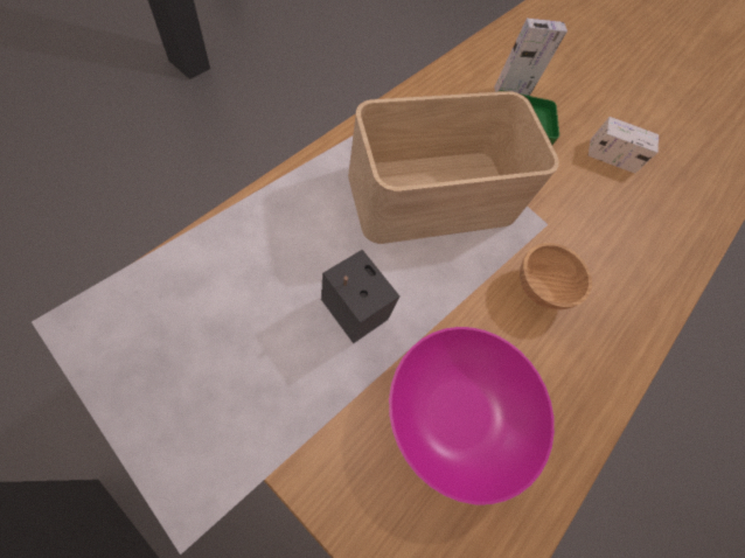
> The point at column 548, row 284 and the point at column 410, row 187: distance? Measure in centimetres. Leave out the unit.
25.4
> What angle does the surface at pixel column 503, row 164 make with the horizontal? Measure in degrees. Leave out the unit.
90
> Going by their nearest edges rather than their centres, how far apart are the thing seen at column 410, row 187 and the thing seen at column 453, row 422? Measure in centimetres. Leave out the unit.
14.8
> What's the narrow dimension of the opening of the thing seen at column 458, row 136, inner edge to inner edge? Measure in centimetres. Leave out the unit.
13.2
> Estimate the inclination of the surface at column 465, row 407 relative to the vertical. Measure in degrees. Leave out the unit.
90
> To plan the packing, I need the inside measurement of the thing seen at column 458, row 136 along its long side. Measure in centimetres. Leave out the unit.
23.2
